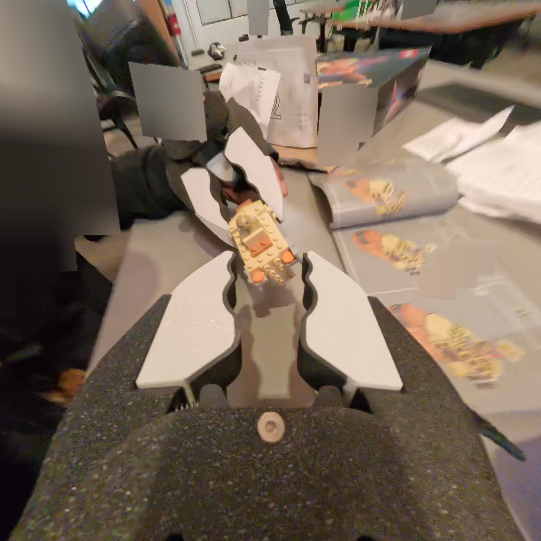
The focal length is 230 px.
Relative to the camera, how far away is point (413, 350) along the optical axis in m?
0.072

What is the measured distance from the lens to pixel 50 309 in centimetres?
23.3

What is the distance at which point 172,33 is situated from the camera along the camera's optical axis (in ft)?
7.039

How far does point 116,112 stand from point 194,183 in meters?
0.438

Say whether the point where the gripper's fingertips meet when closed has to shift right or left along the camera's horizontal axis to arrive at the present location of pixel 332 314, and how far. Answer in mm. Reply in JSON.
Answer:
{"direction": "right", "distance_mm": 23}

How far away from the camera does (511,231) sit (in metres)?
0.225

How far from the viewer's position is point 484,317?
0.572 ft

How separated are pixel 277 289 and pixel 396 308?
10.5 cm

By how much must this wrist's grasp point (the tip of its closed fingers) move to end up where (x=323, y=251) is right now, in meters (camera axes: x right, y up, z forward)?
(0.058, 0.011, 0.104)

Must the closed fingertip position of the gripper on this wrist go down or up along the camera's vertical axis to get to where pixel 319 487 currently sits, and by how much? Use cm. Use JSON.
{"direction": "down", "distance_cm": 4.9}

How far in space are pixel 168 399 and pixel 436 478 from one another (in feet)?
0.195

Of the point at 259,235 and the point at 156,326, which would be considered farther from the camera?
the point at 259,235

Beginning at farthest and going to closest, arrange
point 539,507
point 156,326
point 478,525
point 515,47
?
point 515,47 > point 539,507 > point 156,326 > point 478,525

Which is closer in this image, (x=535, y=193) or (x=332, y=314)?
(x=332, y=314)

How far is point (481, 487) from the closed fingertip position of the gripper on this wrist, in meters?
0.120

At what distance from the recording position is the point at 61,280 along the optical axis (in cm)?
25.6

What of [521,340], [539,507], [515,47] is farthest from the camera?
[515,47]

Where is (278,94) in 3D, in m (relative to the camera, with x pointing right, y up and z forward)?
(0.013, 0.285, 0.368)

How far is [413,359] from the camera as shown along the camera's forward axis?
69 millimetres

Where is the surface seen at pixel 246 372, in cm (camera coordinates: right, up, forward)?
(-1.9, -8.1, 18.0)

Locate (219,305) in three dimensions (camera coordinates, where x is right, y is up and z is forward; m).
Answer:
(-0.020, -0.013, 0.088)

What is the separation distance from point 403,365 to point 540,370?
162 millimetres

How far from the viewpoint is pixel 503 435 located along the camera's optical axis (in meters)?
0.132

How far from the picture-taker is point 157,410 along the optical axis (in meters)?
0.056

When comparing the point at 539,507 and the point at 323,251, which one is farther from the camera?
the point at 323,251

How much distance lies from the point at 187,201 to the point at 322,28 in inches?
203.05

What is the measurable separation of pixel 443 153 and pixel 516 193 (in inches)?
4.70
